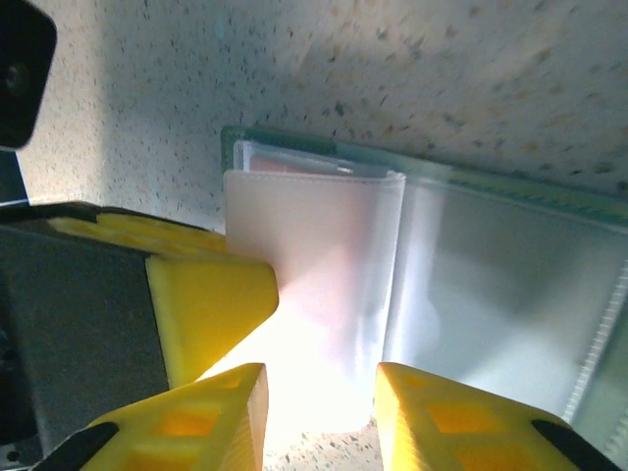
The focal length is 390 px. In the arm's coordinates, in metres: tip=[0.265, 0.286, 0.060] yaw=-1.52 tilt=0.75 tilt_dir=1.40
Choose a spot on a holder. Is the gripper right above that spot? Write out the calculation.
Holder: pixel (491, 294)
Going straight down, the gripper lands at: (411, 316)
Error right in the picture ≈ 0.023 m
Error up in the picture ≈ 0.016 m
Picture right, in the arm's axes = (cos(yaw), sin(yaw)) = (cos(-1.52), sin(-1.52)) = (0.051, -0.999)
Picture up, in the arm's axes = (-sin(yaw), cos(yaw)) = (0.999, 0.051)
Move = error right × picture right + error up × picture up = 0.023 × (0.051, -0.999) + 0.016 × (0.999, 0.051) = (0.017, -0.022) m
Goal = tip + move = (0.265, 0.286) + (0.017, -0.022) = (0.282, 0.264) m
Length of the move = √(0.017² + (-0.022)²) = 0.028 m
Lined up (within 0.02 m)? 0.028 ≥ 0.02, so no
